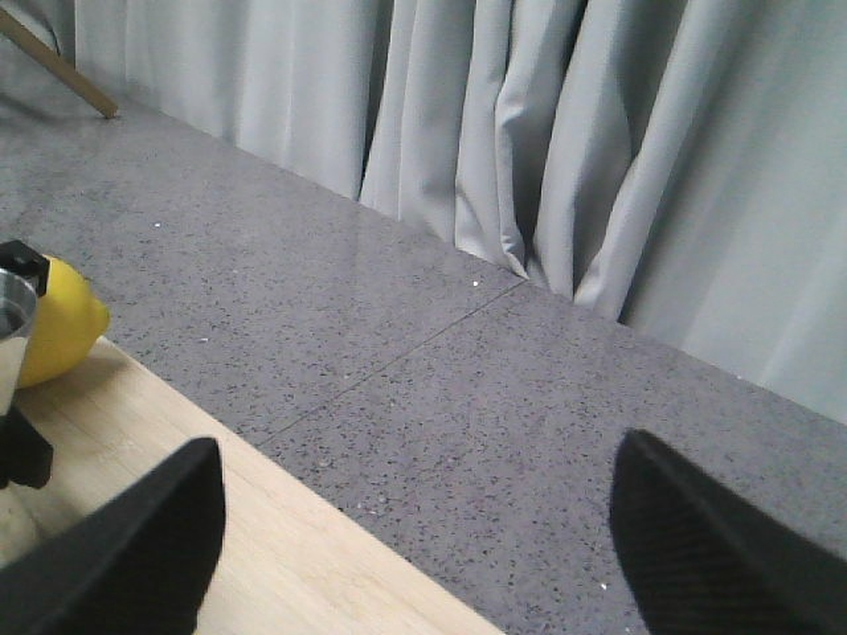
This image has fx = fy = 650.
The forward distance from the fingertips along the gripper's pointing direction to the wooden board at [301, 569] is 0.107 metres.
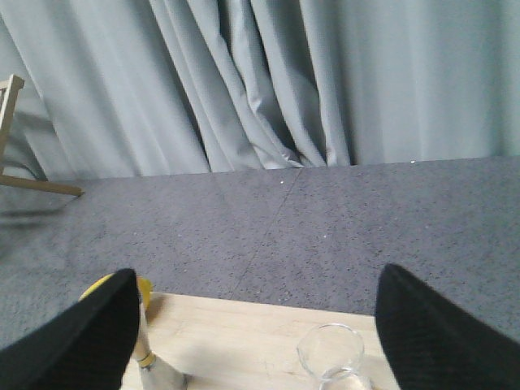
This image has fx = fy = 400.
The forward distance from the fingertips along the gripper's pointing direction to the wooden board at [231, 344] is 0.226 metres.
